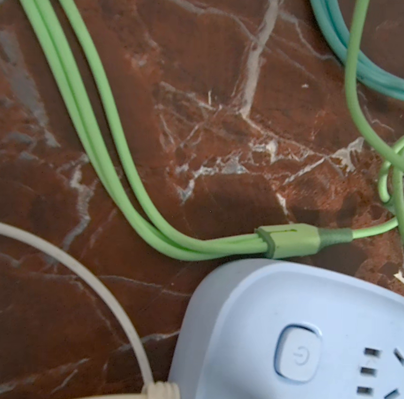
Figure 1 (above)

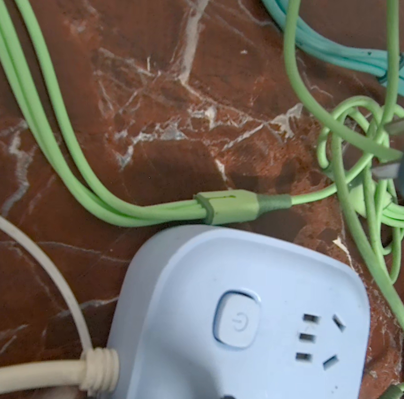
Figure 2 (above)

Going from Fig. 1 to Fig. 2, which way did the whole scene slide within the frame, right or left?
left
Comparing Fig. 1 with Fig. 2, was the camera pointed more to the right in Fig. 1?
no
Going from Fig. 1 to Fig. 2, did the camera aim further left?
no
